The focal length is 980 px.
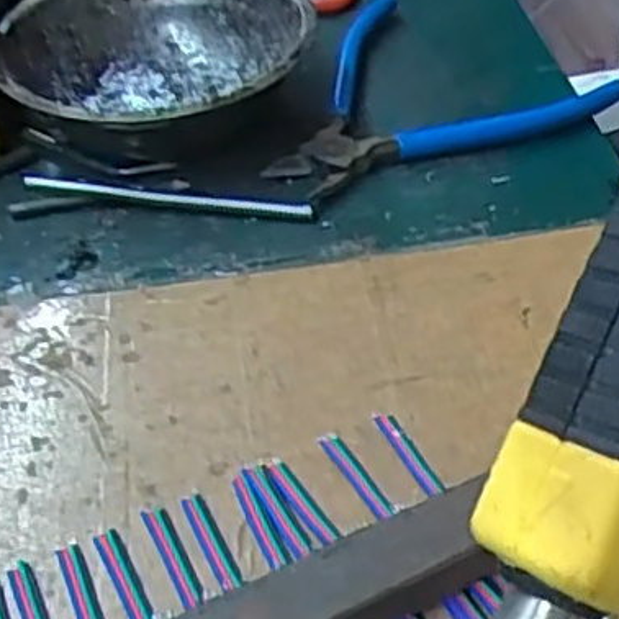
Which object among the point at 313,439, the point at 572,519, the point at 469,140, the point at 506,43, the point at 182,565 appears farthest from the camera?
the point at 506,43

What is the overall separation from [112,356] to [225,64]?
0.580 feet

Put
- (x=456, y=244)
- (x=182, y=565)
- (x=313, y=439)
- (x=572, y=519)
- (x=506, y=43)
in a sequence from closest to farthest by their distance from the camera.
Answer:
(x=572, y=519), (x=182, y=565), (x=313, y=439), (x=456, y=244), (x=506, y=43)

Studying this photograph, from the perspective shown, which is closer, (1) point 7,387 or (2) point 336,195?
(1) point 7,387

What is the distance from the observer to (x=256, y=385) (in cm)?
30.6

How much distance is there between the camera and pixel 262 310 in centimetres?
33.1

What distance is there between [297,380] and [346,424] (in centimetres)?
2.5

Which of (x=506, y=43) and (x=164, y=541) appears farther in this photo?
(x=506, y=43)

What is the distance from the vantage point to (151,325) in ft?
1.079

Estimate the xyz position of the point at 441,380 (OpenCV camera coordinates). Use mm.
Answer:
(41, 22, 302)

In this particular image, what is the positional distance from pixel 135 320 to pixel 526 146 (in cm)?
17.2

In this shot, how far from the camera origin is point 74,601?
25.3 centimetres

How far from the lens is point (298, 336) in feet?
1.050

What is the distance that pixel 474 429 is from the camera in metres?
0.287

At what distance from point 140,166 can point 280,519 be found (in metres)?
0.180

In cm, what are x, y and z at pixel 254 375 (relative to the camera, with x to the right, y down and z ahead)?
(-1.7, 2.1, 30.9)

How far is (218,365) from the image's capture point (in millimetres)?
313

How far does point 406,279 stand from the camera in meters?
0.336

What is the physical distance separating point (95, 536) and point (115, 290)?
0.105 metres

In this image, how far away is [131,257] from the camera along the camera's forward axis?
35.7 cm

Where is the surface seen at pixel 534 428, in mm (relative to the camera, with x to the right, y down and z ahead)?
(37, 20, 159)

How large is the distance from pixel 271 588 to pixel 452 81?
27.2 centimetres
